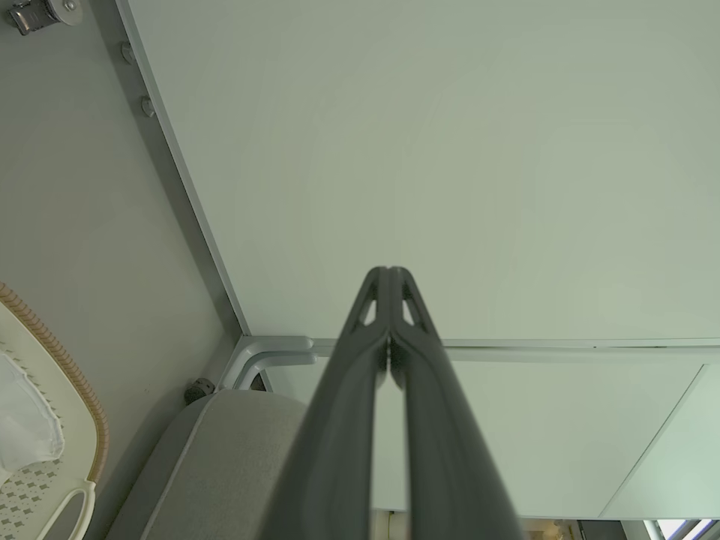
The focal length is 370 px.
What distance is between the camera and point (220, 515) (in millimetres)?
545

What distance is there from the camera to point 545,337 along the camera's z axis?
0.844 metres

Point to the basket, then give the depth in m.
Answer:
[40, 349], 0.367 m

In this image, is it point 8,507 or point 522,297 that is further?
point 522,297

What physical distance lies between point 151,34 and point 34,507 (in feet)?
2.085

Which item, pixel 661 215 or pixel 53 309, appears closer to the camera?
pixel 53 309

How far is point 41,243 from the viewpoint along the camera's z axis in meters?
0.502

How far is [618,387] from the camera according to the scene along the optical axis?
0.898 m

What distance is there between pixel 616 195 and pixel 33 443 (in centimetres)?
88.9

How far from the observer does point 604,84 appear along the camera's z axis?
50.2cm

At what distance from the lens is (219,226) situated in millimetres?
759

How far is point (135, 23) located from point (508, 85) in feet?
1.891

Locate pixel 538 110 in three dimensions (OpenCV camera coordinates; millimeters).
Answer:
(276, -247, 543)

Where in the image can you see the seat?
[226, 457]

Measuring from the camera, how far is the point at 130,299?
661 millimetres

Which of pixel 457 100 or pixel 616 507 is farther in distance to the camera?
pixel 616 507

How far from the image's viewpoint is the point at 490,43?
0.503m

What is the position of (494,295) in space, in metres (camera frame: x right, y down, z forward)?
(0.293, 0.054, 0.784)

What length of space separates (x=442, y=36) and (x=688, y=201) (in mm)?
501
